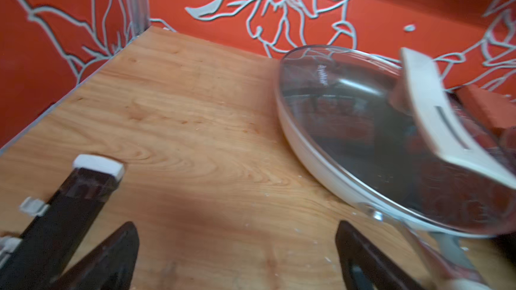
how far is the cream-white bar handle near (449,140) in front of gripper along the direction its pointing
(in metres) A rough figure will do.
0.07
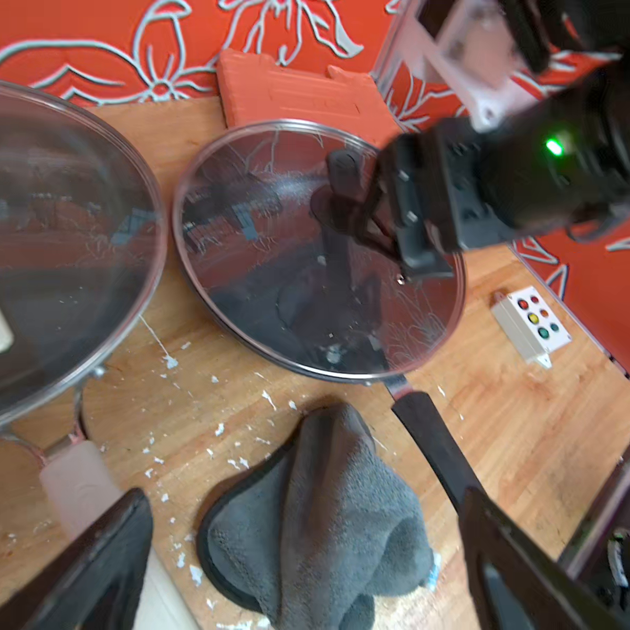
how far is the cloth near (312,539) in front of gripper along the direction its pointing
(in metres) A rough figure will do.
0.08
